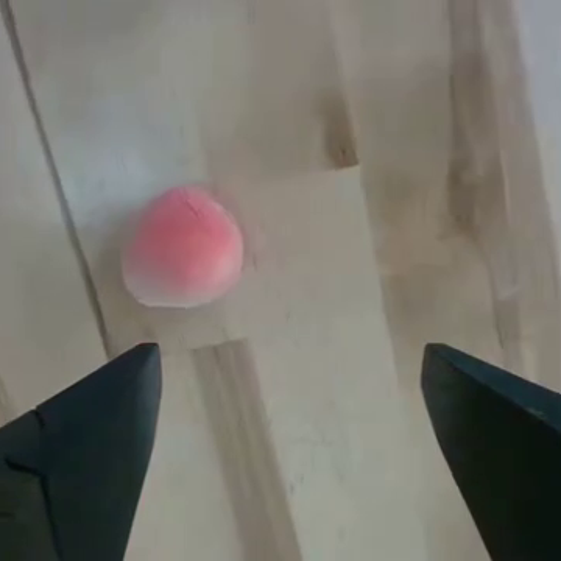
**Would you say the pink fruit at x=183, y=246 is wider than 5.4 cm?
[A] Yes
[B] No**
[B] No

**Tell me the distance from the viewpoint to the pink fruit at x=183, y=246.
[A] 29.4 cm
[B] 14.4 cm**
[B] 14.4 cm

